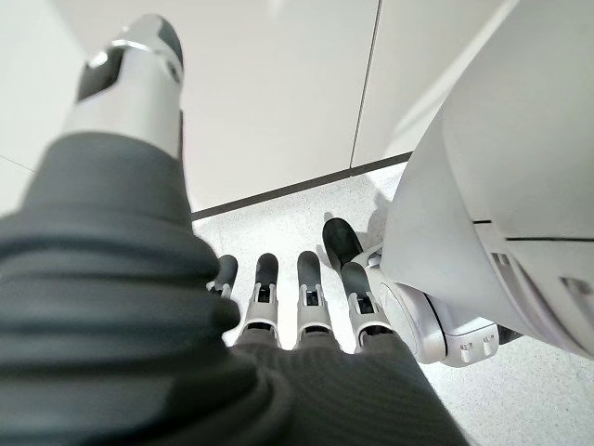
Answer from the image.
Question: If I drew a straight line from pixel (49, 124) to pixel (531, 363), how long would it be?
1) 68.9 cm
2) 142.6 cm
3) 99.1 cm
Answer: 1) 68.9 cm

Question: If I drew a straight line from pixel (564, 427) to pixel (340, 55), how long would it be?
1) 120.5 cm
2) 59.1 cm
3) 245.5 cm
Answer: 2) 59.1 cm

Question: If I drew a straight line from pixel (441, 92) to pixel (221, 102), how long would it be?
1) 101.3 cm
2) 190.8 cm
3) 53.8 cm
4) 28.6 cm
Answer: 4) 28.6 cm

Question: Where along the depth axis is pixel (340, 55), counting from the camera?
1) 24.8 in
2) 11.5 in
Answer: 2) 11.5 in

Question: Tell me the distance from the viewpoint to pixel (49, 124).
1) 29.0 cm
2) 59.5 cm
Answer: 1) 29.0 cm

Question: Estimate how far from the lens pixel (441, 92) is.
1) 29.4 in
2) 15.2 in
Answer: 2) 15.2 in

